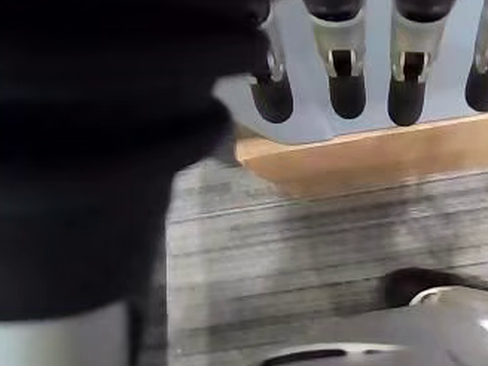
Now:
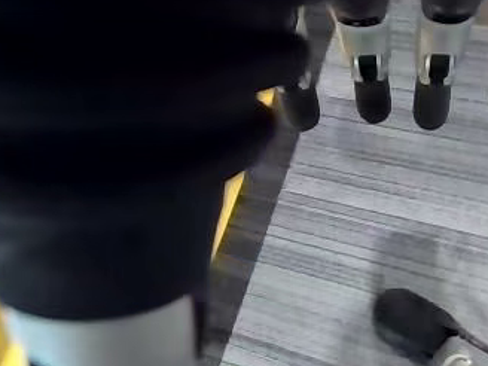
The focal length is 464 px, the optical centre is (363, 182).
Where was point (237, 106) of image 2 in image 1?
on the gripper
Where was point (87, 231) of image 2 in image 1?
on the gripper
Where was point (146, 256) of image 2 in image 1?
on the gripper
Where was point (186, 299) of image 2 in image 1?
on the gripper
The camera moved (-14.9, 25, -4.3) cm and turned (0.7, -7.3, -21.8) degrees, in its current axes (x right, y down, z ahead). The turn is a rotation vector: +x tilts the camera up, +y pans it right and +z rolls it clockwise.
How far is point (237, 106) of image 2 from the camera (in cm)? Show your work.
In image 1: it moves with the camera, so can't triangulate
Depth by eye ≈ 5.9 cm
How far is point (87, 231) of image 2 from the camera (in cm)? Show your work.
In image 1: it moves with the camera, so can't triangulate
Depth by eye ≈ 5.3 cm
